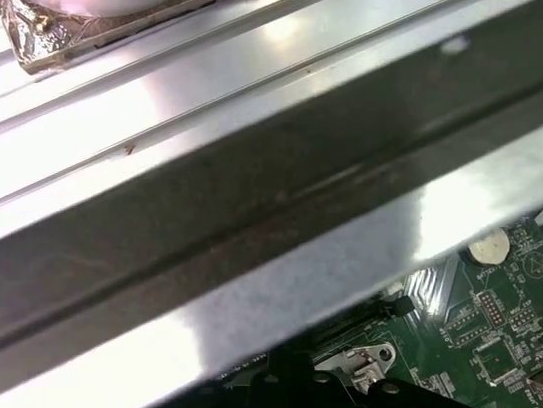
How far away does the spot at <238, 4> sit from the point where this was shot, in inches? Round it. 9 inches
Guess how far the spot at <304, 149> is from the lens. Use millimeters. 201 millimeters
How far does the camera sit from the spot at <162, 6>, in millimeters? 219 millimeters
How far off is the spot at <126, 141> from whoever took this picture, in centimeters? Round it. 22 centimeters
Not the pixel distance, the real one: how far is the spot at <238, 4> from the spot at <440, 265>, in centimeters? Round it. 18 centimeters
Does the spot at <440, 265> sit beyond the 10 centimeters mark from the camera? yes
